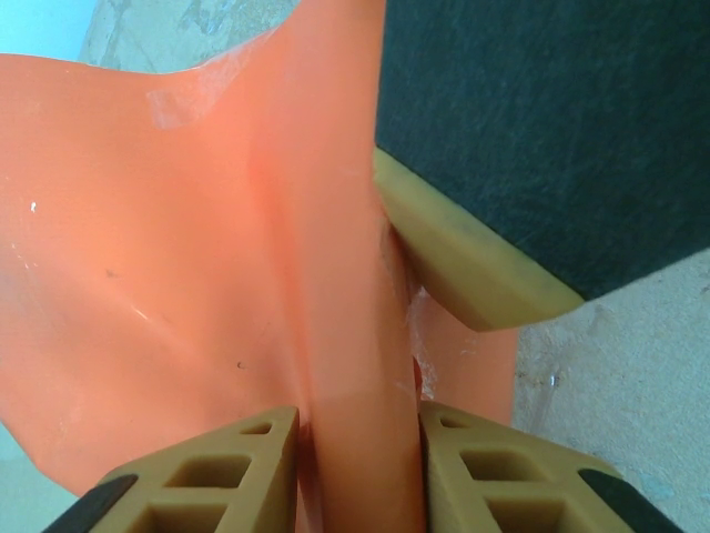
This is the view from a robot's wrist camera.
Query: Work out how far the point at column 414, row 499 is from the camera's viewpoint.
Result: 2.8 in from the camera.
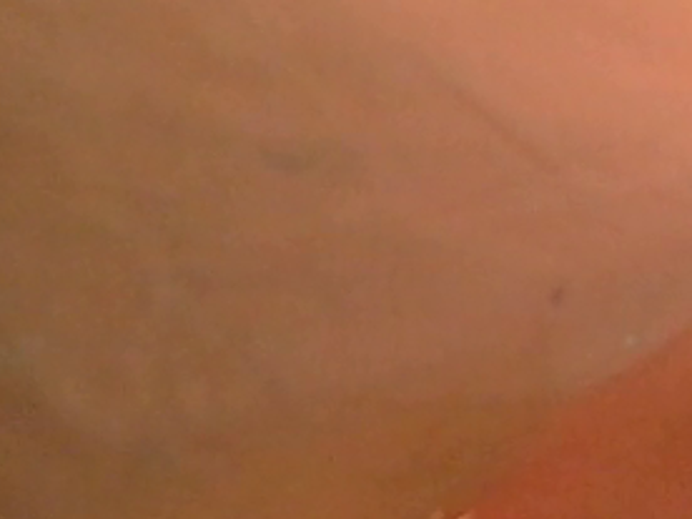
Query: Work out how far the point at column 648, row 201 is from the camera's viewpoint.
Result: 3.0 in from the camera.
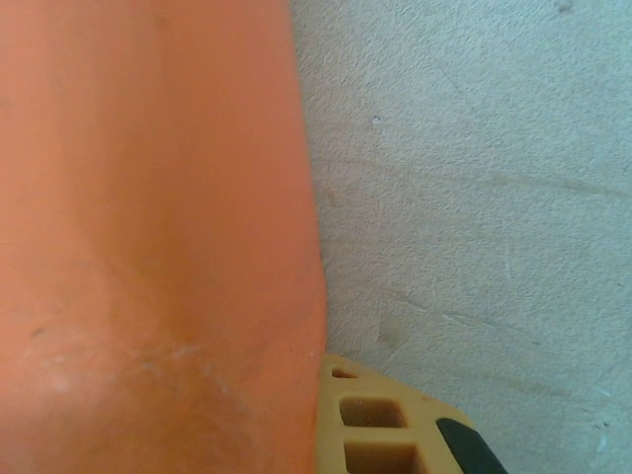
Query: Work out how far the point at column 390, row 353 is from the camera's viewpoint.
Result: 3.7 in from the camera.
